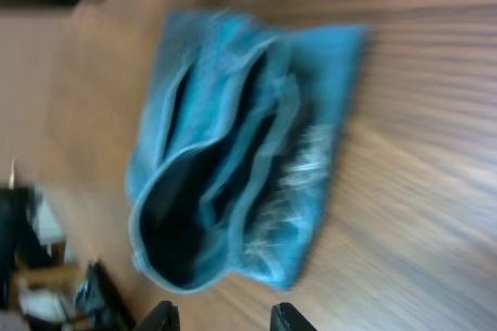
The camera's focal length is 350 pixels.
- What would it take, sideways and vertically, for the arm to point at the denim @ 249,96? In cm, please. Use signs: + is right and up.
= (+1.8, +3.0)
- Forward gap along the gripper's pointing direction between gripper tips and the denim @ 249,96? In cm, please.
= 18.6
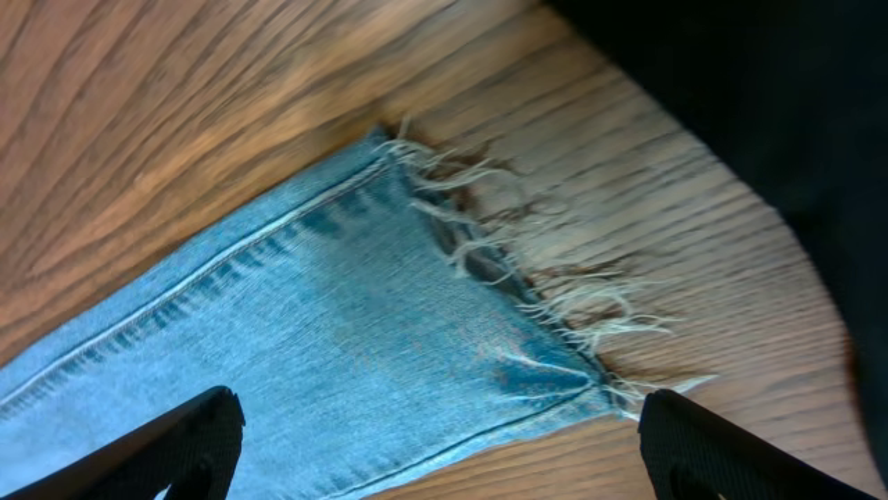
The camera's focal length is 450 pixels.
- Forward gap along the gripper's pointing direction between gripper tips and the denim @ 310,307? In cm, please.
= 6.7
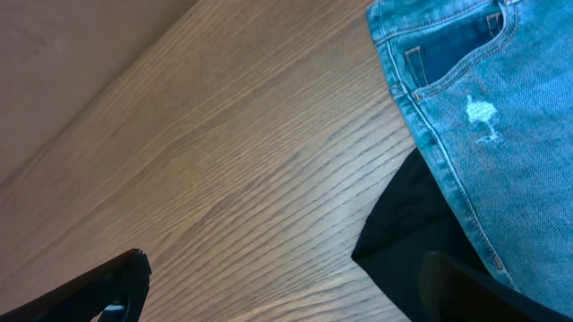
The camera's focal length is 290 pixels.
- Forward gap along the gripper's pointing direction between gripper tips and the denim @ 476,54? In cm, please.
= 16.2
